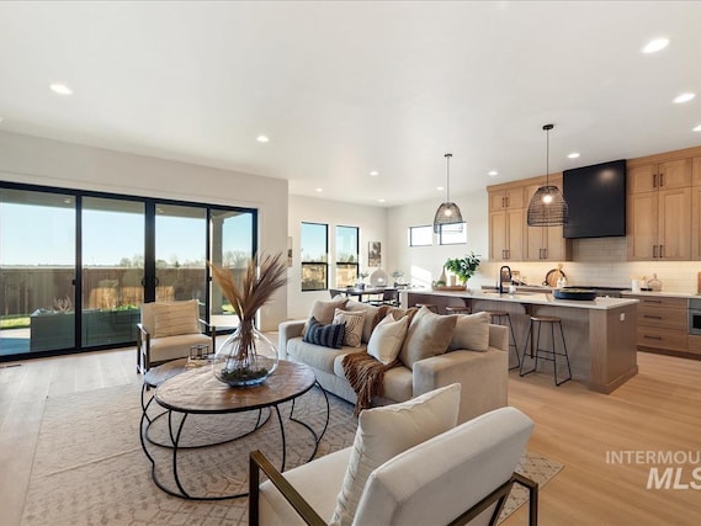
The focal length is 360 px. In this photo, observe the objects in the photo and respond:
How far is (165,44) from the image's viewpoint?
2.76 metres

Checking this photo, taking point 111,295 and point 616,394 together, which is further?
point 111,295

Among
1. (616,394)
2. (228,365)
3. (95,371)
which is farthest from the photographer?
(95,371)

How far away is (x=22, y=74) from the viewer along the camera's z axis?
128 inches

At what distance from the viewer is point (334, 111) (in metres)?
3.84

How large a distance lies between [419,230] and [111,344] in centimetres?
707

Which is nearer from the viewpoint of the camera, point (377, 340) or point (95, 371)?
point (377, 340)

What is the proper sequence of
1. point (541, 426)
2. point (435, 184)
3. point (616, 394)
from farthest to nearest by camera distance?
point (435, 184) > point (616, 394) > point (541, 426)

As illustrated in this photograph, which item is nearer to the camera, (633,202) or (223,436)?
(223,436)

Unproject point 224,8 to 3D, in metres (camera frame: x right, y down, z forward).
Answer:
(-0.82, -1.67, 2.35)

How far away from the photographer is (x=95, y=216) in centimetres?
543

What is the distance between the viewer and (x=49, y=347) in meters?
5.15

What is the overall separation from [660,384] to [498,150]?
137 inches

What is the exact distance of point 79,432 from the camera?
2.83 metres

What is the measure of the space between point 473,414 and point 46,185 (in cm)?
601

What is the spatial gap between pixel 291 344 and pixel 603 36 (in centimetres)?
381

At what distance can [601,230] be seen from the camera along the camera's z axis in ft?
18.7

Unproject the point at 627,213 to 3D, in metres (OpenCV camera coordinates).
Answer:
(4.44, -0.79, 5.52)

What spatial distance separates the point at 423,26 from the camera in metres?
2.45

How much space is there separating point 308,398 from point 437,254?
6210 mm

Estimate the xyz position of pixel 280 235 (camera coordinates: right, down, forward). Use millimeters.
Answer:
(-1354, -530, 6979)

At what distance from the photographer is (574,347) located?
3.94 m

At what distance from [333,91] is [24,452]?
3.73 m
